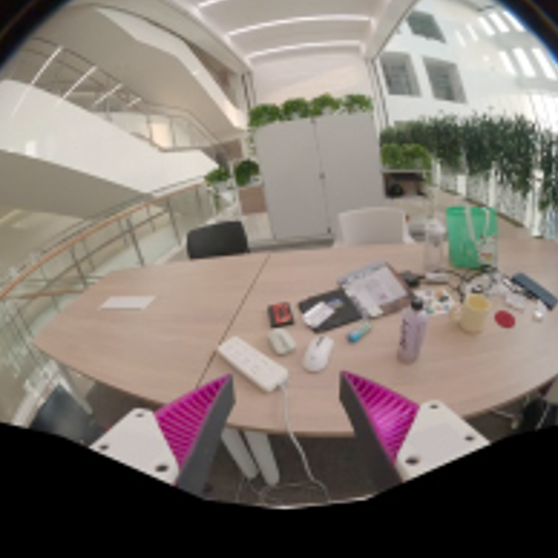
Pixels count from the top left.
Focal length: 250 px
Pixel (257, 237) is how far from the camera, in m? Approximately 3.61 m.
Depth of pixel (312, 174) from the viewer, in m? Approximately 3.01 m.
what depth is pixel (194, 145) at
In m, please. Approximately 5.34 m.
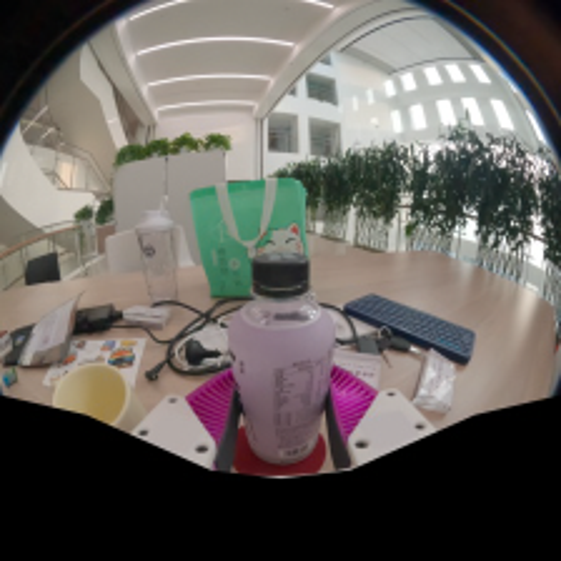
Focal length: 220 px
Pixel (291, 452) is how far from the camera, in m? Approximately 0.11 m.
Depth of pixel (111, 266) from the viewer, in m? Approximately 0.73 m.
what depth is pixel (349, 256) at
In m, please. Approximately 0.93 m.
